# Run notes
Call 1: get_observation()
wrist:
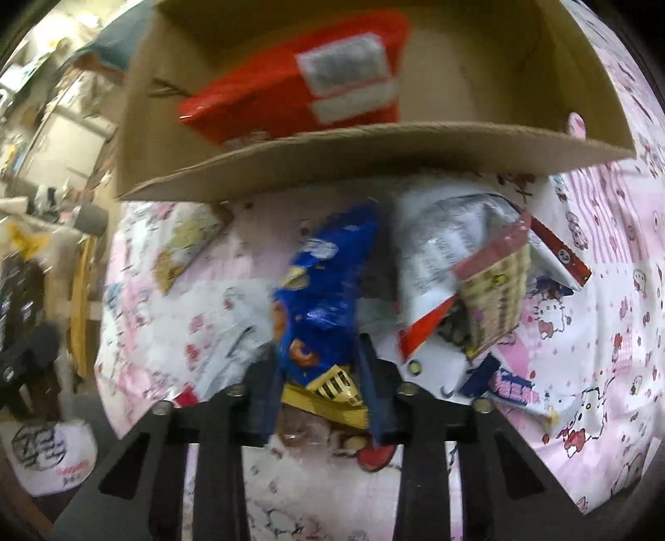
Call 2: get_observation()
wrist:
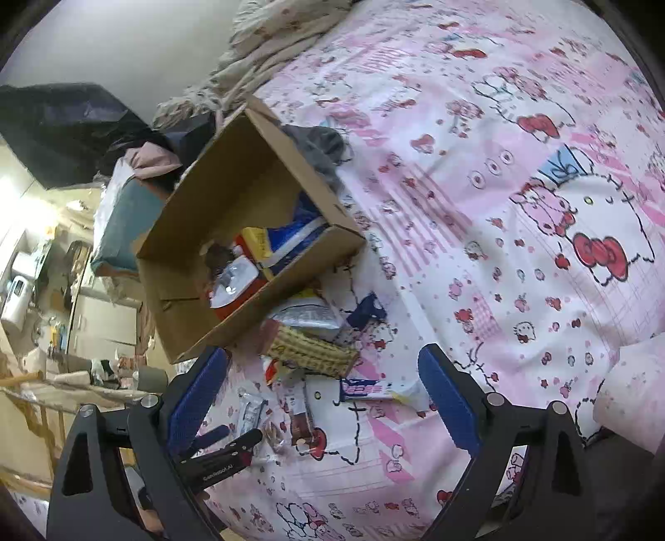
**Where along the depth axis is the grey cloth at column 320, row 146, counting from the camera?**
12.8in.

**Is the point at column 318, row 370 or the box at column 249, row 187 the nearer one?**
The point at column 318, row 370.

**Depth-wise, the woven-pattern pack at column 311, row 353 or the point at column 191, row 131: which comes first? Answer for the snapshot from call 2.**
The woven-pattern pack at column 311, row 353.

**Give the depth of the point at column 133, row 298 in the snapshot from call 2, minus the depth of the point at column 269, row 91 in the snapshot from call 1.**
33.1in.

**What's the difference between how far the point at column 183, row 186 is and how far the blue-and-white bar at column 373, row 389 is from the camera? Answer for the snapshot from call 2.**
3.0in.

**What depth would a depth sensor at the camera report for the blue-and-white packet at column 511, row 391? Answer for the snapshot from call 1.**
4.1in.

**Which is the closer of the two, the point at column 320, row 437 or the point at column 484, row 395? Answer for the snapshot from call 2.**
The point at column 484, row 395.

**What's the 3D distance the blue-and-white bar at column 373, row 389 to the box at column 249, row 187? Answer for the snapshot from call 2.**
12.3in.

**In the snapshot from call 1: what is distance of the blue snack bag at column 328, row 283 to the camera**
4.1in.

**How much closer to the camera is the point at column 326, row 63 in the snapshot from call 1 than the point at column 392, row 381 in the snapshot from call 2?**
5.3in.

